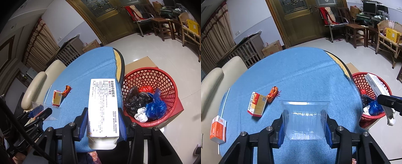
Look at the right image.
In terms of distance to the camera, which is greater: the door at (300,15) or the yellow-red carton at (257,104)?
The door
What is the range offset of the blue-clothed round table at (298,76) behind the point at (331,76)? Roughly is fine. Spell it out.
Seven centimetres
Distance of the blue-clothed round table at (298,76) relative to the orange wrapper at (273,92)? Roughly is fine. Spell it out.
Thirteen centimetres
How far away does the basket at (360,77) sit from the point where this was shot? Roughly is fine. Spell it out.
Thirty-eight centimetres
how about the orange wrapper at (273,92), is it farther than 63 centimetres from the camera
No
